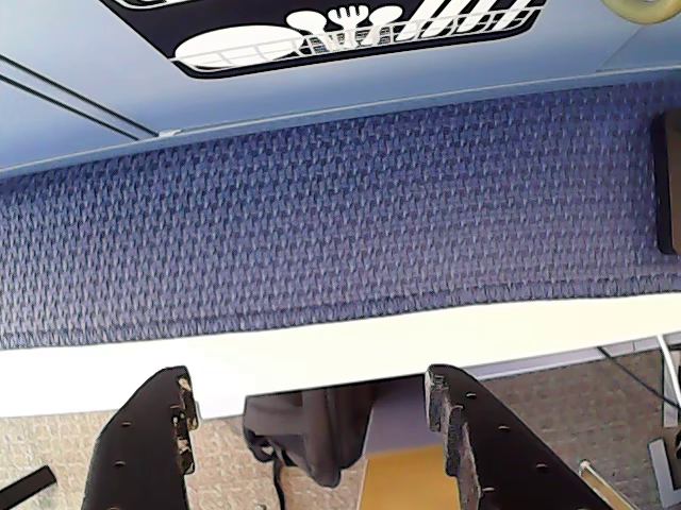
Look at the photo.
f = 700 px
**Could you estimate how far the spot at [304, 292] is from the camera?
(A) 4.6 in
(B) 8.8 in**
(B) 8.8 in

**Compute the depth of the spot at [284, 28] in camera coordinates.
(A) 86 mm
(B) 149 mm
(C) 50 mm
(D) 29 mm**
(B) 149 mm

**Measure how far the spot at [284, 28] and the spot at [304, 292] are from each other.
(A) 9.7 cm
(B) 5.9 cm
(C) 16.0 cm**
(A) 9.7 cm

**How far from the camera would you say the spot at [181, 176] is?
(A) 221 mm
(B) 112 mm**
(A) 221 mm

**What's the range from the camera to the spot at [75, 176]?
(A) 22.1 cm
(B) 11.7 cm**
(A) 22.1 cm

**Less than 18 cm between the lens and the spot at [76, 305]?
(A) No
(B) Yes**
(A) No

